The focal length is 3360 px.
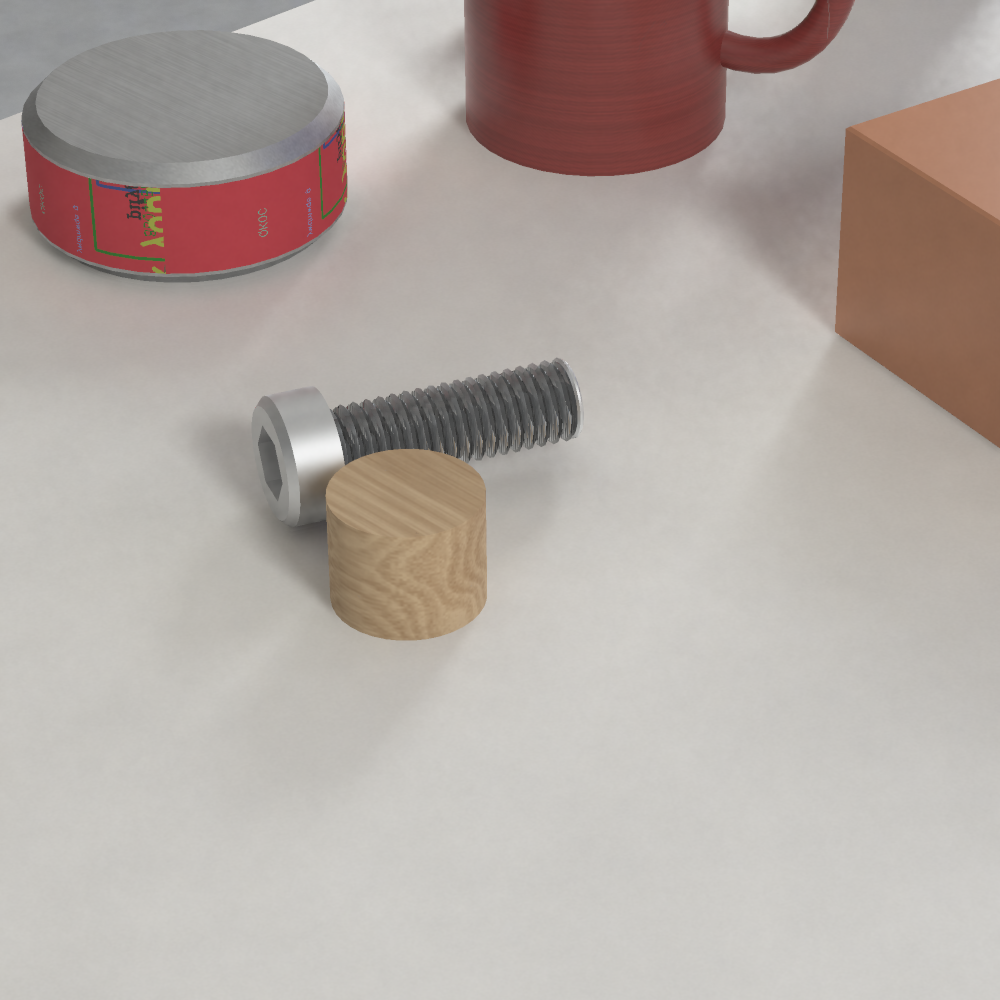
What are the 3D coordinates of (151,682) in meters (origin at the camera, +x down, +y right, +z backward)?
(0.040, -0.076, -0.729)

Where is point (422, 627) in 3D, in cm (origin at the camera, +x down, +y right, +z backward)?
(2.8, -1.7, -73.9)

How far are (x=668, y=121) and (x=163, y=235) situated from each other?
148mm

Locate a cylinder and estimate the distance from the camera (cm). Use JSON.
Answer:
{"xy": [407, 544], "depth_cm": 72.7}

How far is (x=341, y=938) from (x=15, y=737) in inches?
3.81

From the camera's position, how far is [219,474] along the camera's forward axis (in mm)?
797

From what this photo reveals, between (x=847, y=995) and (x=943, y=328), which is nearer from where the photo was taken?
(x=847, y=995)

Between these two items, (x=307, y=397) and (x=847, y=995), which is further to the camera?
(x=307, y=397)

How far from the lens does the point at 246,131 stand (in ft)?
2.846

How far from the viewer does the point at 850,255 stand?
83.1 centimetres

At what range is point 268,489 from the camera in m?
0.779

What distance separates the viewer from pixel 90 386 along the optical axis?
0.831m

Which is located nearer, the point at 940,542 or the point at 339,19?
the point at 940,542

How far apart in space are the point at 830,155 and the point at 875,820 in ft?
0.950

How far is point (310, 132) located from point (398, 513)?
17.0 cm

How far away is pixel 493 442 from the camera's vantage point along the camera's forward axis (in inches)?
30.80

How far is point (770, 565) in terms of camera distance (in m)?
0.764

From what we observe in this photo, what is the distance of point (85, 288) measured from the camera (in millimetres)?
871

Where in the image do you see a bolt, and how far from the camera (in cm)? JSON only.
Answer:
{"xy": [416, 420], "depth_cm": 77.5}
